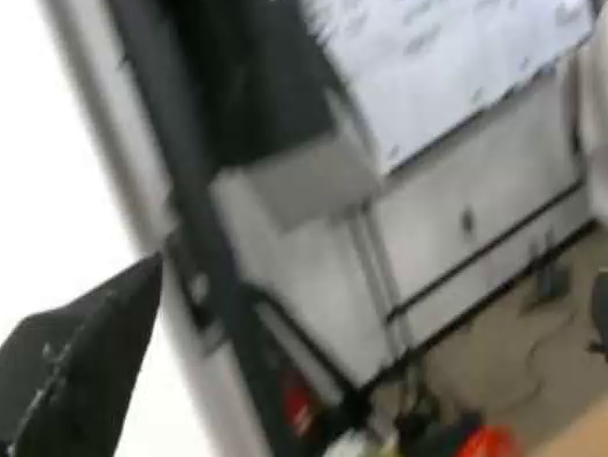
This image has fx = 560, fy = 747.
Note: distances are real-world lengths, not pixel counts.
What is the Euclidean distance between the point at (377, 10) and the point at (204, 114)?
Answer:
Roughly 2.32 m in a straight line.
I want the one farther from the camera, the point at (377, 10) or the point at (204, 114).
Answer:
Farther: the point at (377, 10)
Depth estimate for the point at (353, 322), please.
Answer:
Roughly 2.94 m from the viewpoint.
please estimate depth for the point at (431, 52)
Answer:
The camera is 2.89 m from the point at (431, 52).
